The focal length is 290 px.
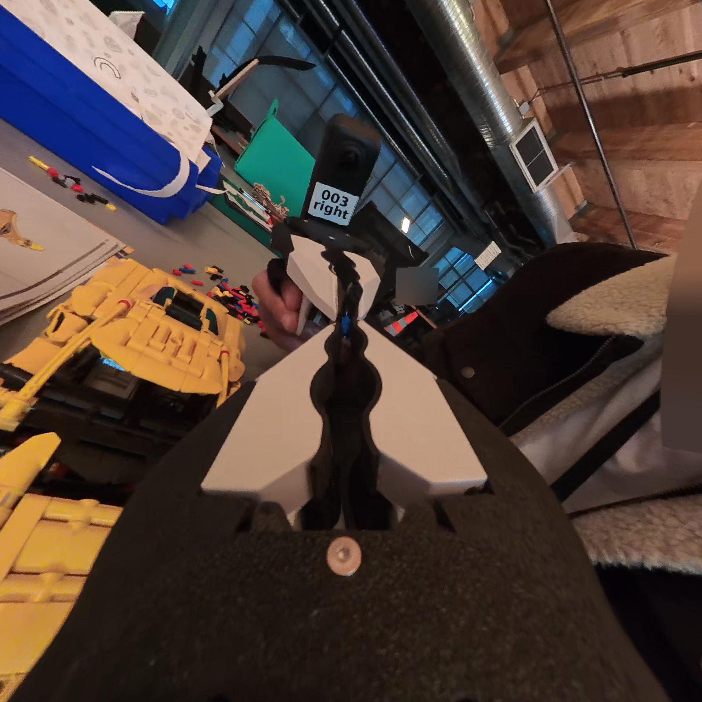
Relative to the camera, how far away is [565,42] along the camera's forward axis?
87.40 inches

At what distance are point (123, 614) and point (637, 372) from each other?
0.37 meters

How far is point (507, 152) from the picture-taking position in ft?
11.03

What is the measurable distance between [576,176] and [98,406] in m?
5.63

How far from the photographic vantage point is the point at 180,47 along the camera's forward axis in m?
4.86

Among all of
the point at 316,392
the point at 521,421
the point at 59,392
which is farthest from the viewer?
the point at 521,421

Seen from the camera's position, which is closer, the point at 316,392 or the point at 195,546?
the point at 195,546

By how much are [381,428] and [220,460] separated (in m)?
0.04

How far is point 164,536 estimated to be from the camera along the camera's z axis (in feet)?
0.18

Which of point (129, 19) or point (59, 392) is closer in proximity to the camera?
point (59, 392)

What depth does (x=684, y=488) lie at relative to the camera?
21.2 centimetres

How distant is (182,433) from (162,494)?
120 millimetres

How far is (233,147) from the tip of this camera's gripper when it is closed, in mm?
2810

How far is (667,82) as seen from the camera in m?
2.46

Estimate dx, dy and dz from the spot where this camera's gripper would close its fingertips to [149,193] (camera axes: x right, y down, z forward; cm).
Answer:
(-25.4, -18.4, 21.8)

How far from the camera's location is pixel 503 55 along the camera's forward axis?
122.14 inches

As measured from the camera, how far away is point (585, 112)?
250.5 centimetres

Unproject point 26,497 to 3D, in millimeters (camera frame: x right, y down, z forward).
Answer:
(-118, 53, 107)

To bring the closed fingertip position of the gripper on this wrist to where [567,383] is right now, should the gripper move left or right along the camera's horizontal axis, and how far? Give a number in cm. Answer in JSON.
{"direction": "right", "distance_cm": 21.5}

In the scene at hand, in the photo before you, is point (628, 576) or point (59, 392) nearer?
point (59, 392)

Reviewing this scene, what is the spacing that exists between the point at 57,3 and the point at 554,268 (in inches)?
27.40

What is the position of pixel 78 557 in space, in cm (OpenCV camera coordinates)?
(-10.0, 7.6, 10.8)

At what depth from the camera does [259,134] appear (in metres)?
1.18

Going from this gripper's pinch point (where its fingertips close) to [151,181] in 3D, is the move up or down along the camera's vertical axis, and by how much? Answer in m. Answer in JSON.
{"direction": "up", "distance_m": 0.210}

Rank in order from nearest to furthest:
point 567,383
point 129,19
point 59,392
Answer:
point 59,392 < point 567,383 < point 129,19

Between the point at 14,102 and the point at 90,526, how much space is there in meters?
0.49

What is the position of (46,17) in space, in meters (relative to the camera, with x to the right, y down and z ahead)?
(-0.367, -0.403, 0.356)
